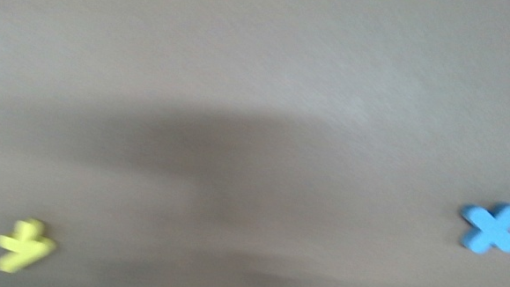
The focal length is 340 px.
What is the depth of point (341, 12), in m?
0.164
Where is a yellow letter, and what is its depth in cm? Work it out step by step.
Location: (25, 245)
Edges: (11, 231), (31, 264)
Size in pixels = sqrt((31 - 11)**2 + (264 - 231)**2) = 39 px
Actual size ~ 2.4 cm
Depth = focal length * actual size / size in pixels = 340 * 2.4 / 39 = 20.9 cm
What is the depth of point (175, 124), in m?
0.184
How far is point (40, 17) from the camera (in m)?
0.180
